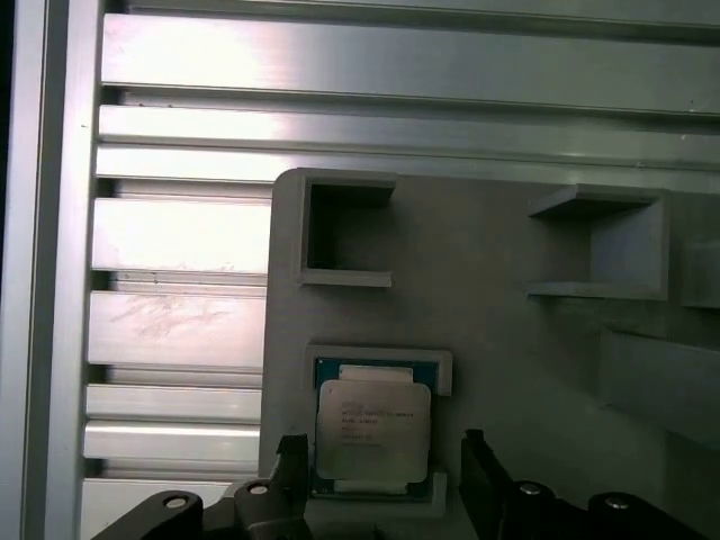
please estimate depth for the cpu
A rough figure will do. (Use "None" if it's out of view.)
Answer:
approximately 7in
Estimate depth: the fixture plate @ (494, 338). A rough figure will do. (Use "None" if it's out of view.)
Answer:
approximately 7in
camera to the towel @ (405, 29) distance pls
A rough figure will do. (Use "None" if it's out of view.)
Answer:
None
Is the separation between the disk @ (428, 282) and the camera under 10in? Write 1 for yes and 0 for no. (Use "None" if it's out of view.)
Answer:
None
I'd like the distance from the camera to the point at (137, 516). A rough figure will do.
Answer:
approximately 4in
